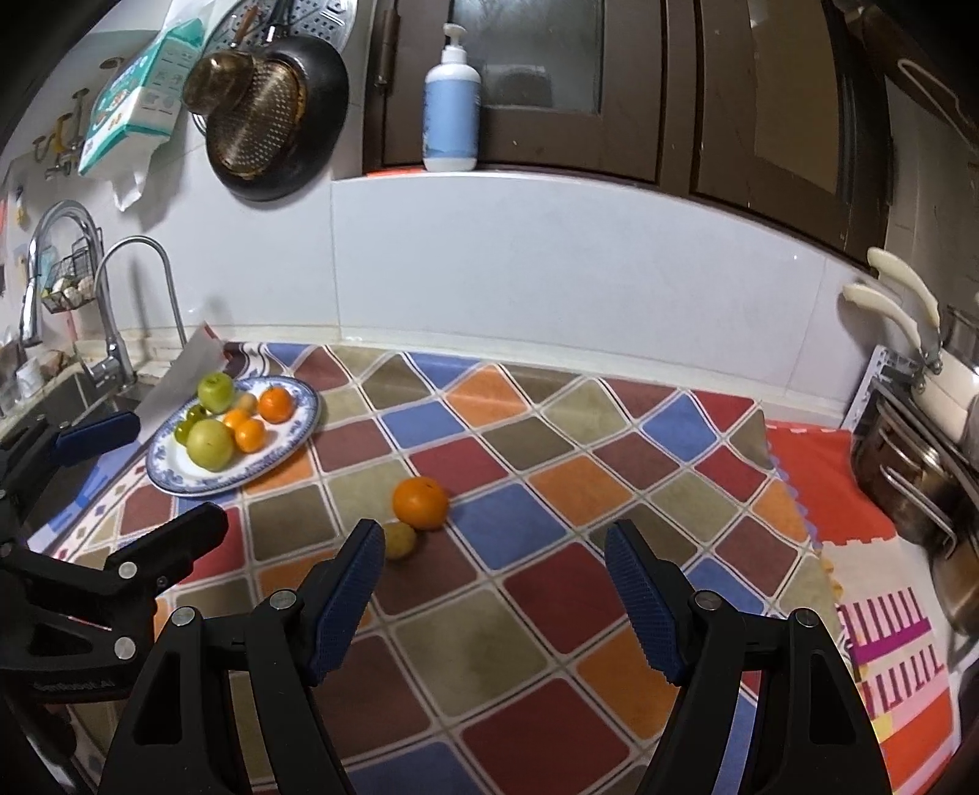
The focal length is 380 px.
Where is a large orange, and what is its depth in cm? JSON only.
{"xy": [420, 501], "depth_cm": 25.2}
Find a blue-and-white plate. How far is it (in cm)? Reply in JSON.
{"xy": [171, 470], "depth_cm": 27.4}
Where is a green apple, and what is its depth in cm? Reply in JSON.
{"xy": [208, 443], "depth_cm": 27.1}
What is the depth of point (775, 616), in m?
0.20
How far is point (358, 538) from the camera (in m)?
0.10
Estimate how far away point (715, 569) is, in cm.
23.9
